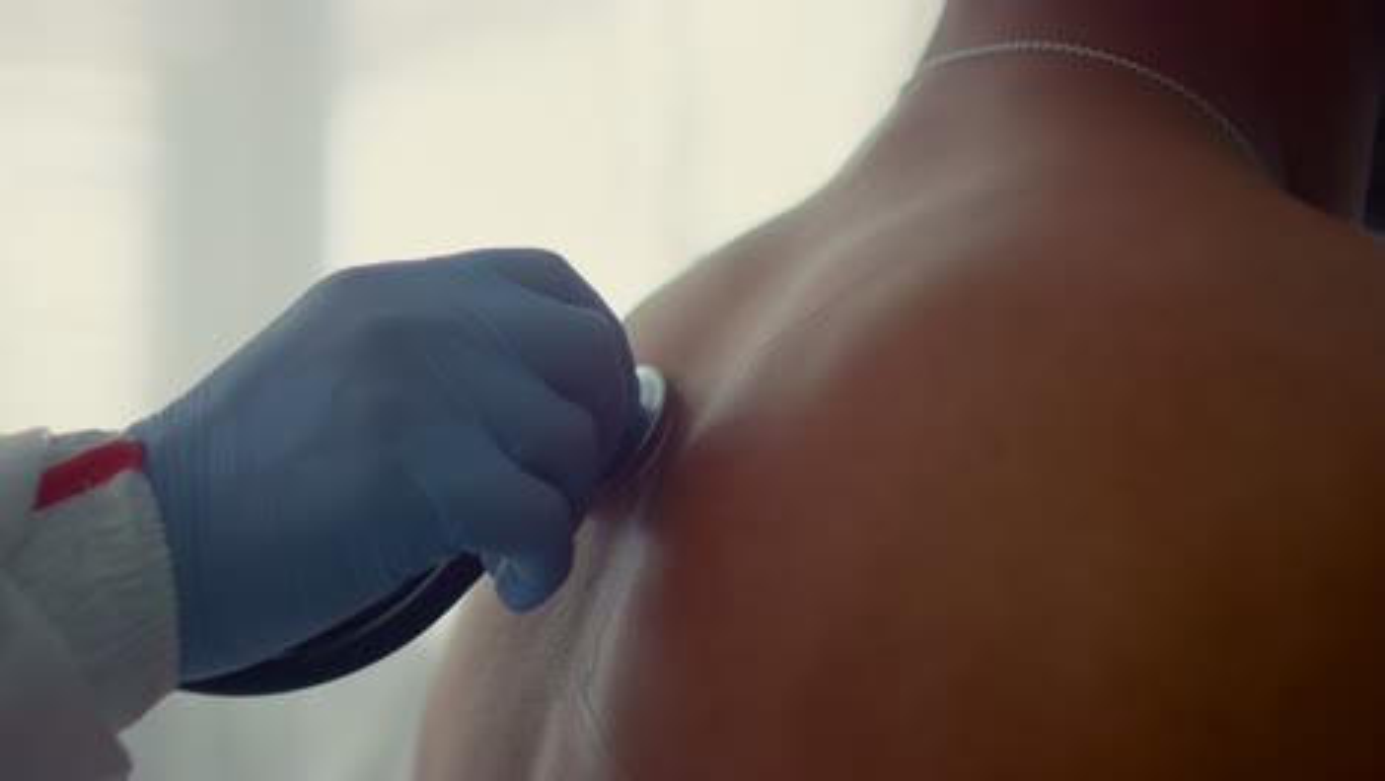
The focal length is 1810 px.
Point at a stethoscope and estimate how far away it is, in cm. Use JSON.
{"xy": [418, 593], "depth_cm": 53.2}
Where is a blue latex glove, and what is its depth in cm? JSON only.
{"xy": [386, 445], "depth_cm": 50.0}
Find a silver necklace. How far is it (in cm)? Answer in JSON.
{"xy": [1120, 63], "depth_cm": 58.1}
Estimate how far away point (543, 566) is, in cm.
50.4
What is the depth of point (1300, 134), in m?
0.616
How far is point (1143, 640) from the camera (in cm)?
42.3
